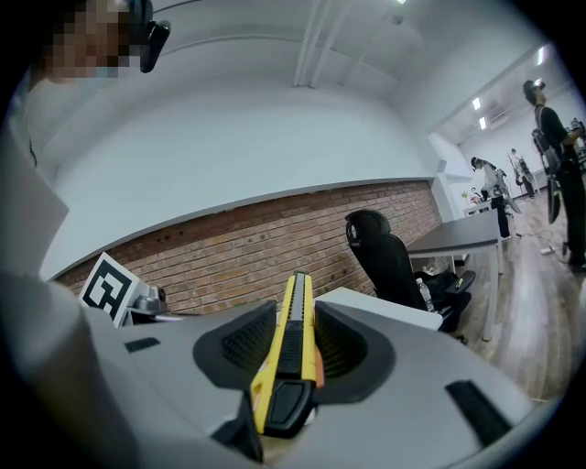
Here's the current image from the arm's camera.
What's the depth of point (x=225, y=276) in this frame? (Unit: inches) 31.8 inches
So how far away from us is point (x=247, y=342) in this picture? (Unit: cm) 6.8 centimeters
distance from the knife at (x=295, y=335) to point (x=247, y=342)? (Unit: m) 0.043 meters
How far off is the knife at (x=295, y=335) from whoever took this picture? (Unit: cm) 9.6 centimeters
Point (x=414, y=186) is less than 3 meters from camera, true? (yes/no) yes
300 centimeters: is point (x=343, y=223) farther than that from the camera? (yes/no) no
